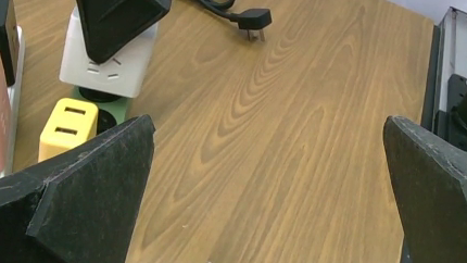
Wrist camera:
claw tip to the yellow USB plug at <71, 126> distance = 17.1 centimeters
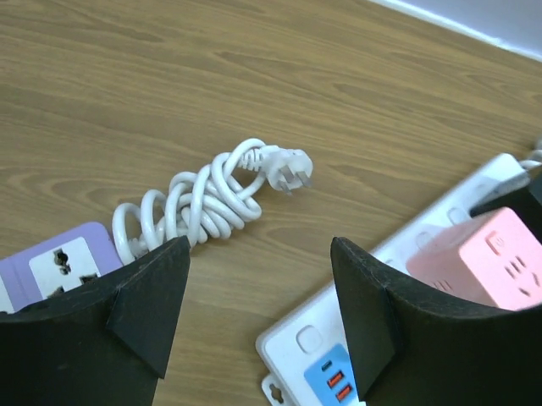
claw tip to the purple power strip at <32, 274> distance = 14.9 centimeters
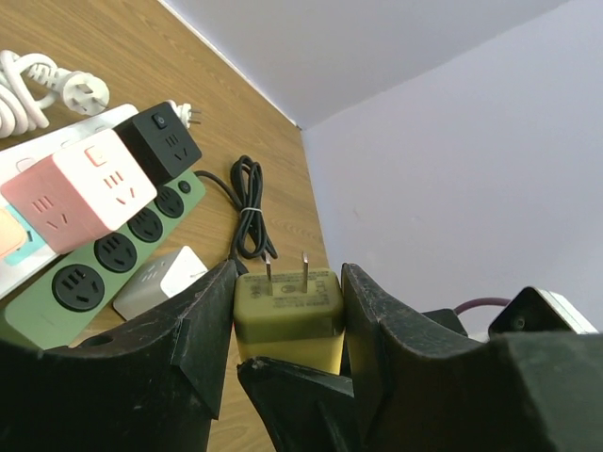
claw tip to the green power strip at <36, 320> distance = 19.3 centimeters
